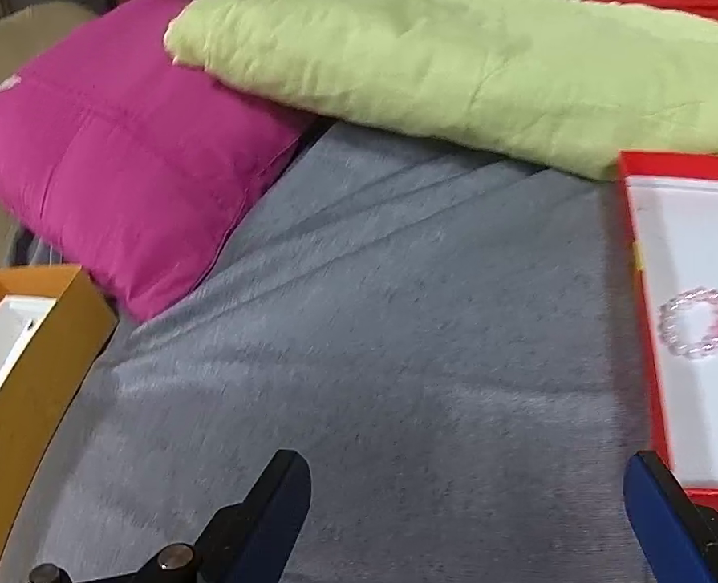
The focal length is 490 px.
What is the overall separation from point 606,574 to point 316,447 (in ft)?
0.481

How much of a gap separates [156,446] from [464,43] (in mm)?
351

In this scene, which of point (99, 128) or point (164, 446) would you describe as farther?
point (99, 128)

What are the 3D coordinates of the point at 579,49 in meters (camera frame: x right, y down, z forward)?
(0.166, -0.201, 0.333)

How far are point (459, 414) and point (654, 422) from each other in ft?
0.302

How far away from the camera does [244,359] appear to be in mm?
292

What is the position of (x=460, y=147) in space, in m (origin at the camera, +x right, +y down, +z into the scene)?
(0.085, -0.128, 0.414)

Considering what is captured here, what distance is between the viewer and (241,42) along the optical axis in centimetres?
36.9

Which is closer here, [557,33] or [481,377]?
[481,377]

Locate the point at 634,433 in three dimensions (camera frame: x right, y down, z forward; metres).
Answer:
(0.124, 0.065, 0.193)

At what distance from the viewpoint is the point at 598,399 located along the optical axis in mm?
212

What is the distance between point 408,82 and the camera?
0.345 meters

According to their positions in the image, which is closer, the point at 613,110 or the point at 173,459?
the point at 173,459

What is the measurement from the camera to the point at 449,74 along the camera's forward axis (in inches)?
13.14

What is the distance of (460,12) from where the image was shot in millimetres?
436

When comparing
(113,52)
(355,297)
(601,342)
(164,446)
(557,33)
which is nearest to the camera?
(601,342)

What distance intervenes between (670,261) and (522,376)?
0.126 m

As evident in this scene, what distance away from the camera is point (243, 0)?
0.375 m

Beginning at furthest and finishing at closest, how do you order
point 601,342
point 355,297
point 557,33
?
1. point 557,33
2. point 355,297
3. point 601,342

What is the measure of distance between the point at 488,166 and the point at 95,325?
0.343 meters

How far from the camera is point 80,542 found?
0.758 feet

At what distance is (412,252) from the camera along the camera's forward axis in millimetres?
325

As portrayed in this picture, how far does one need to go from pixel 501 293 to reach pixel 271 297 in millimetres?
148
